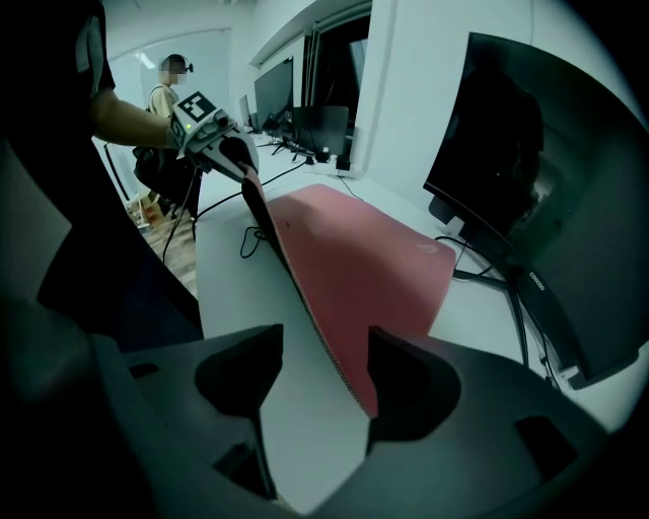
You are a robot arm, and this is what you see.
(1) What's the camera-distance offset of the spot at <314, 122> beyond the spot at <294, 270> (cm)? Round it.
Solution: Roughly 40 centimeters farther from the camera.
